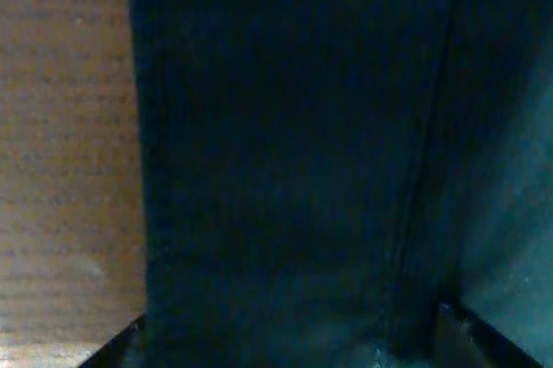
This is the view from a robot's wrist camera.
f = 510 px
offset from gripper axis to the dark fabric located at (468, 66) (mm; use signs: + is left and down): (-29, -46)
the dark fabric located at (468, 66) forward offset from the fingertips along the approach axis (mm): 17
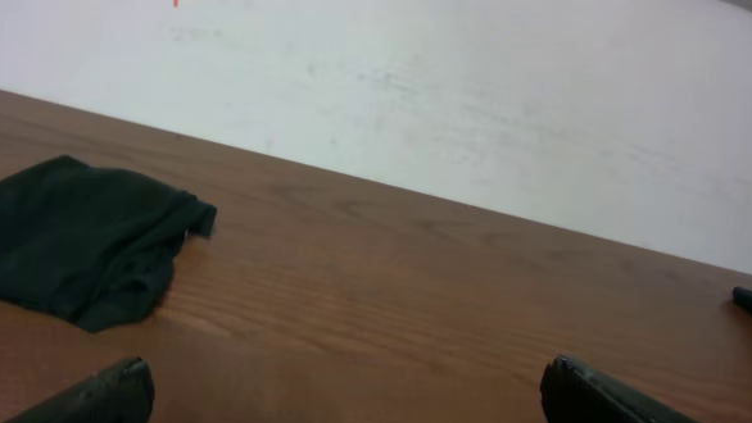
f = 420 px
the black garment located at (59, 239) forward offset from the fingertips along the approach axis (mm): 203
